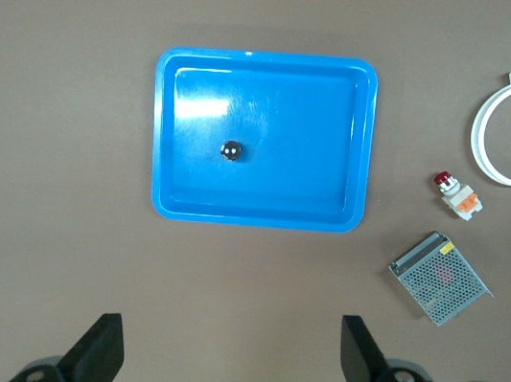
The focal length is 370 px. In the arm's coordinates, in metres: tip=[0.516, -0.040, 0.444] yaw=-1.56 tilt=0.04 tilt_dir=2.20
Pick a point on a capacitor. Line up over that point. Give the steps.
Capacitor: at (232, 151)
Spot straight below the gripper: (257, 203)
Offset right in the picture ≈ -0.034 m
Offset up in the picture ≈ 0.085 m
Picture right, in the arm's axes = (cos(yaw), sin(yaw)) = (cos(-1.56), sin(-1.56)) = (0.011, -1.000)
Picture up, in the arm's axes = (-sin(yaw), cos(yaw)) = (1.000, 0.011)
Move = offset right × picture right + offset up × picture up = -0.034 × (0.011, -1.000) + 0.085 × (1.000, 0.011) = (0.085, 0.035) m
Target = tip + move = (0.516, -0.040) + (0.085, 0.035) = (0.601, -0.005) m
Distance to move = √(0.085² + 0.035²) = 0.092 m
Lined up to begin with (within 0.02 m)? 0.092 ≥ 0.02, so no
